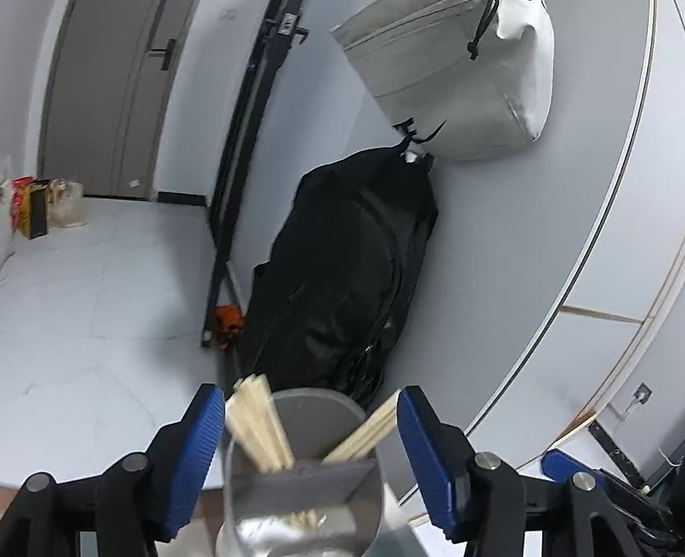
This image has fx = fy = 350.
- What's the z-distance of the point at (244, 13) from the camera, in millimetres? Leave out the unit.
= 1674
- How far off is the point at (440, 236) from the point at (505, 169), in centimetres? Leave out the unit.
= 13.1
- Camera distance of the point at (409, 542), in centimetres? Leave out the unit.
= 30.0
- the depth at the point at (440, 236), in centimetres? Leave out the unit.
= 46.6
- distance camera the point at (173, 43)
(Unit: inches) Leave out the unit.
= 63.1
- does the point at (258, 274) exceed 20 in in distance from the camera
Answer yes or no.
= yes
